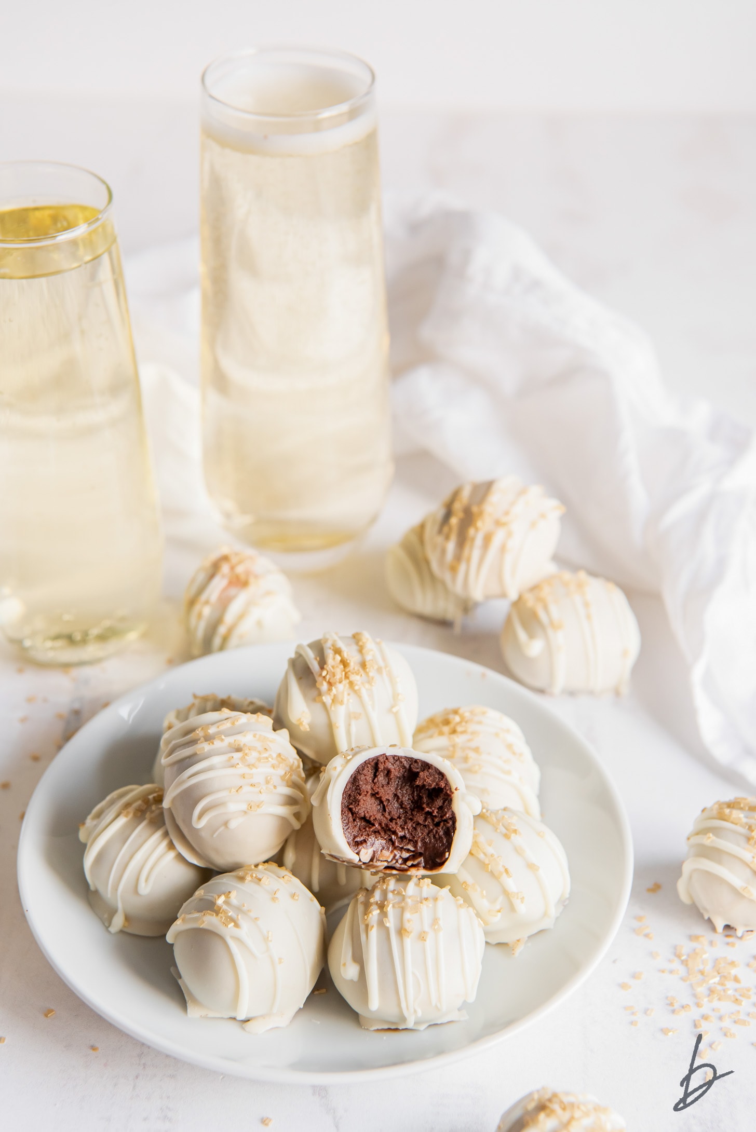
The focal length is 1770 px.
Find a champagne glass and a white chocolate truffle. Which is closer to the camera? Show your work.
Champagne glass: pixel (292, 297), depth ≈ 54.2 cm
White chocolate truffle: pixel (248, 946), depth ≈ 41.6 cm
Depths: 41.6 < 54.2
Closer to the camera: white chocolate truffle
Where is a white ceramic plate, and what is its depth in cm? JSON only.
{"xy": [326, 1015], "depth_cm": 42.8}
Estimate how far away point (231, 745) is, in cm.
44.6
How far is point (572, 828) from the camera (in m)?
0.473
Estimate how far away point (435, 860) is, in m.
0.433
